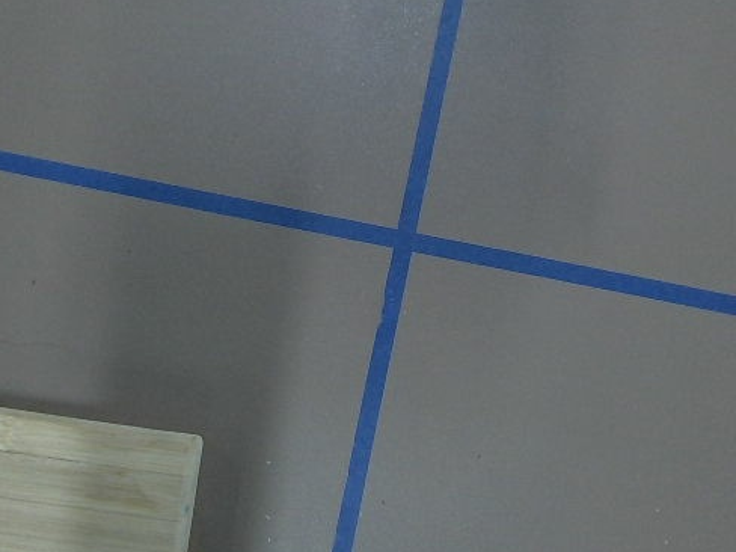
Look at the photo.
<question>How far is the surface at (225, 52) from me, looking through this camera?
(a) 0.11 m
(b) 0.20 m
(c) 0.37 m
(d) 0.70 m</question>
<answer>c</answer>
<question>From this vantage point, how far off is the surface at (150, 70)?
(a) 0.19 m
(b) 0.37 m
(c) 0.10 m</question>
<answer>b</answer>
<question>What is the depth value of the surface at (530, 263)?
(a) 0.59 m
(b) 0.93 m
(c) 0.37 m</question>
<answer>c</answer>
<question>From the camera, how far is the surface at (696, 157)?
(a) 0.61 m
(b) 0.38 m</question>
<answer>b</answer>
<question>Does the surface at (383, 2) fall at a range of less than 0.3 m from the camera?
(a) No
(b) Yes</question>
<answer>a</answer>
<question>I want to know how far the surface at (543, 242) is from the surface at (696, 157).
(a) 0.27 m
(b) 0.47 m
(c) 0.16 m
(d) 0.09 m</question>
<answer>d</answer>
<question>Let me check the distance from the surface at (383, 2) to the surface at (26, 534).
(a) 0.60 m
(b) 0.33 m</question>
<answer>b</answer>
